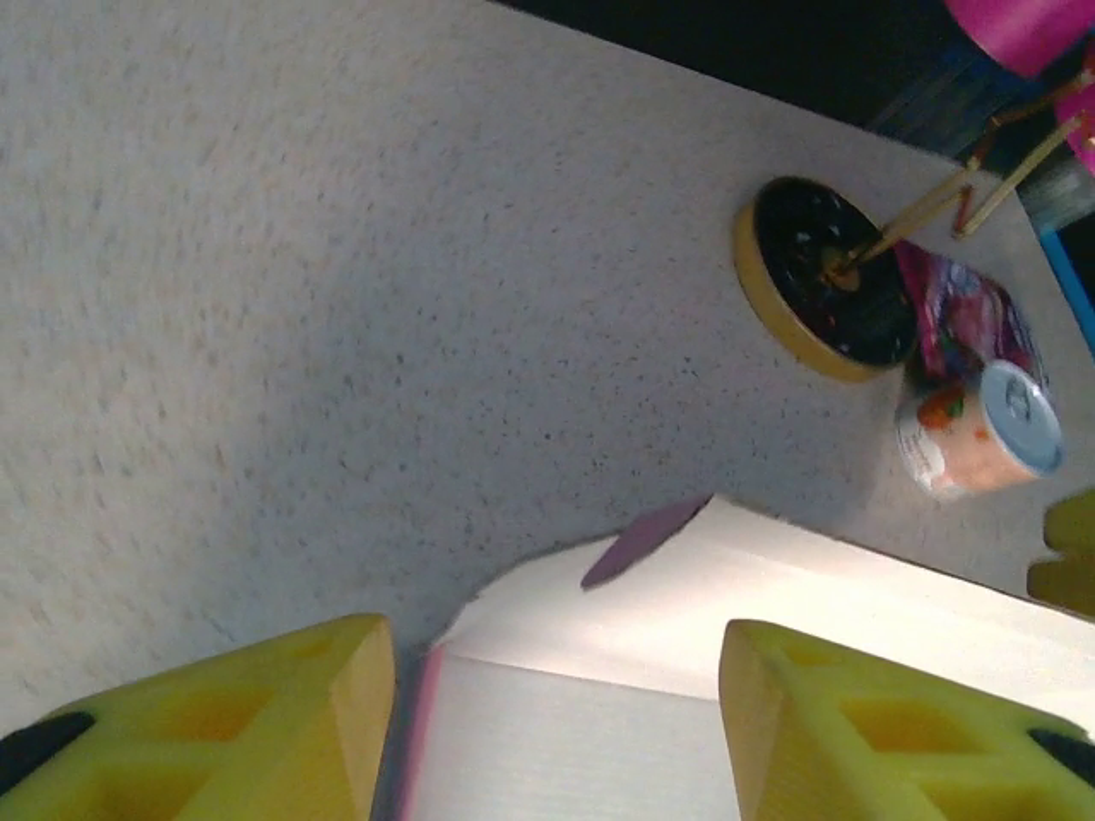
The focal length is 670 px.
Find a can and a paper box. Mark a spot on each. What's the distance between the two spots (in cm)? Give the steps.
Can: pixel (982, 435), depth ≈ 40.0 cm
Paper box: pixel (568, 702), depth ≈ 28.1 cm
Gap across the image ≈ 27.7 cm
Depth gap = 40.0 − 28.1 = 11.9 cm
Distance = √(gap across the image² + depth gap²) = √(27.7² + 11.9²) = 30.1 cm
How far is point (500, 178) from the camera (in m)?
0.38
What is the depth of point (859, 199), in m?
0.55
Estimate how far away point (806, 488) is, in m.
0.39
